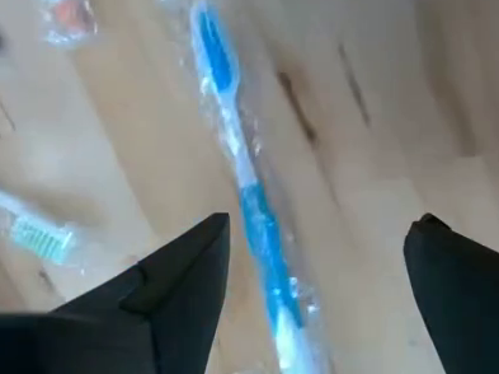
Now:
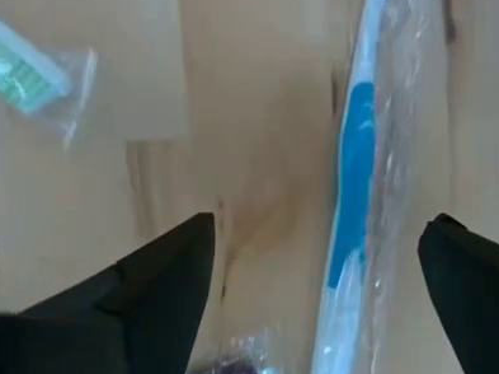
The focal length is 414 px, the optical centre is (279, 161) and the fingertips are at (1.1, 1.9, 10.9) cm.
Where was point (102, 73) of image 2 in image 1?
[88, 229]
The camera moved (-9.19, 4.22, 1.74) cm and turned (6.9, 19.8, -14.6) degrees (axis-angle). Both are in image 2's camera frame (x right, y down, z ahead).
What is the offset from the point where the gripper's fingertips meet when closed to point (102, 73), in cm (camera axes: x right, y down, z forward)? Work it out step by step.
Match in image 1: (88, 229)
Lens distortion: small
Corrected for the turn = (88, 229) rotated by (-6.9, -19.8, 14.6) degrees = (-160, 220)
Disparity in x = -160 − 102 = -262 px
Pixels from centre = -160 − 279 = -439 px
Depth = (focal length × move right − pixels from centre × move ahead) / disparity = (414 × (-9.19) − (-439) × 1.74) / (-262) = (-3804.66 − (-763.86)) / (-262) = -3040.8 / (-262) = 11.6 cm
Right of the camera = (x − centre x) × depth / focal length = (102 − 279) × 11.6 / 414 = -5.0 cm
Down from the camera = (y − centre y) × depth / focal length = (73 − 161) × 11.6 / 414 = -2.5 cm
From the fingertips = (right, down, depth) − fingertips = (-5.0, -2.5, 11.6) − (1.1, 1.9, 10.9) = (-6.1, -4.4, 0.7) cm
Between the fingers? no
